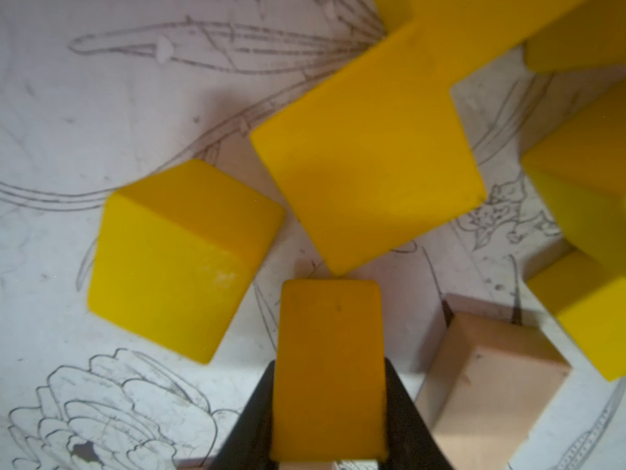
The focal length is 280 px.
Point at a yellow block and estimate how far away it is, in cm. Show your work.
Position in the image: (154, 257)
Edge pixels: (104, 214), (247, 288)
Span in pixels = sqrt((247 - 104)^2 + (288 - 214)^2) = 161 px
True span: about 3.0 cm
Depth = focal length * true span / span in pixels = 280 * 3.0 / 161 = 5.2 cm
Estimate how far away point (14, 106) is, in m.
0.076
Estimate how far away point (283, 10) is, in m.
0.065
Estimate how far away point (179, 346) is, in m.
0.063
